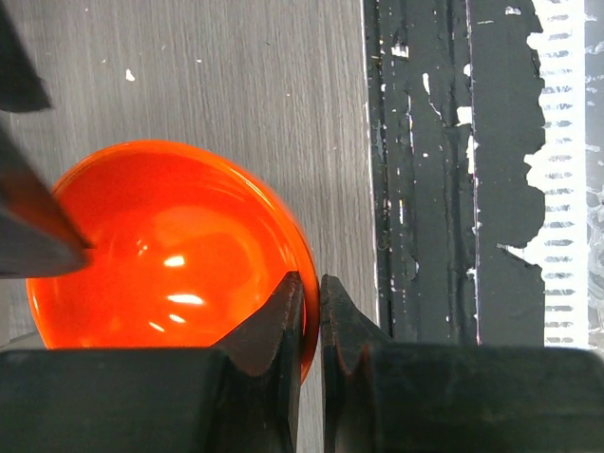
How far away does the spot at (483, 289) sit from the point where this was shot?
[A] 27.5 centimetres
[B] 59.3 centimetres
A
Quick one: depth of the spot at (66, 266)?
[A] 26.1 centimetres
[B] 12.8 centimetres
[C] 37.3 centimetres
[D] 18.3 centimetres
B
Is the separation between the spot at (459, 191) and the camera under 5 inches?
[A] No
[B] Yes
A
